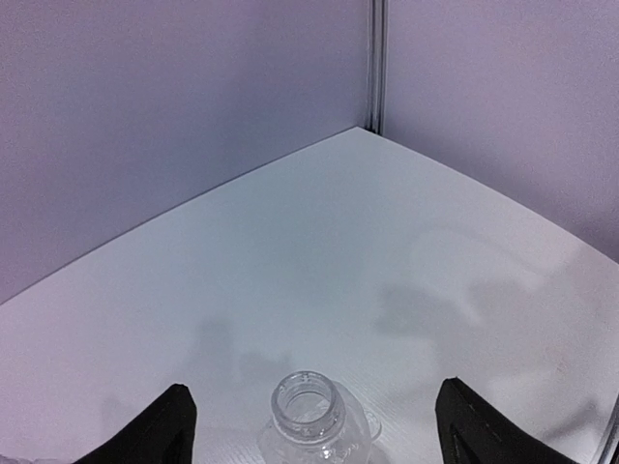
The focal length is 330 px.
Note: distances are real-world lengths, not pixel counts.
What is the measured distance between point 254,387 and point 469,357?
0.233 m

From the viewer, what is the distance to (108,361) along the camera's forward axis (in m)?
0.337

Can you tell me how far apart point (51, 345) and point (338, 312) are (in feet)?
1.306

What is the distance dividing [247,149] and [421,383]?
1.532ft

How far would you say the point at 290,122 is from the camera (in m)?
0.613

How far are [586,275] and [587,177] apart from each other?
16.9 centimetres

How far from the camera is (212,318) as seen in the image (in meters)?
0.381

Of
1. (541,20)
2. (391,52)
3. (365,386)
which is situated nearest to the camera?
(365,386)

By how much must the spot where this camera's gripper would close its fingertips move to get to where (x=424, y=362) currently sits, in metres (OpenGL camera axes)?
(0.129, -0.092, -0.222)

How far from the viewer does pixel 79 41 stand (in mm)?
309

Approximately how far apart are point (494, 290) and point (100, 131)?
1.886 ft

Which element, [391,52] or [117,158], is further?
[391,52]

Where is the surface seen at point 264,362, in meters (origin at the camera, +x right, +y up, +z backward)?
(-0.041, -0.146, -0.334)

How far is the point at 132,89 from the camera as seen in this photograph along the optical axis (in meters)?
0.394

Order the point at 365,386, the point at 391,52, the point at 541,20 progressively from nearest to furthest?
the point at 365,386
the point at 541,20
the point at 391,52

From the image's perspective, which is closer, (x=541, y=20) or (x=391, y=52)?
(x=541, y=20)

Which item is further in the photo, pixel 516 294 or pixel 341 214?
pixel 341 214

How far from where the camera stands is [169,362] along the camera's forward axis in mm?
337

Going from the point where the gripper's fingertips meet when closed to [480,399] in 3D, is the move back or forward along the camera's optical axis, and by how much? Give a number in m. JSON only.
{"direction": "back", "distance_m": 0.023}

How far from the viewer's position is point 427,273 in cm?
40.9

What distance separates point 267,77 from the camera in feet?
1.741

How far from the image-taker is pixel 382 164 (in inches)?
24.16

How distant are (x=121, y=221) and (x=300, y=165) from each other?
1.117 feet

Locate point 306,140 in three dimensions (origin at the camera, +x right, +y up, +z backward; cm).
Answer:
(0.7, 17.6, -66.3)

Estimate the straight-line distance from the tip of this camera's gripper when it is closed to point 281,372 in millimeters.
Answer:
253

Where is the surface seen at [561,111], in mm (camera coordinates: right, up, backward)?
(421, 187, -401)

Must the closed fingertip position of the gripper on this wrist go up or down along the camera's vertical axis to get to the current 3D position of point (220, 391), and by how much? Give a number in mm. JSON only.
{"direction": "down", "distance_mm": 121}
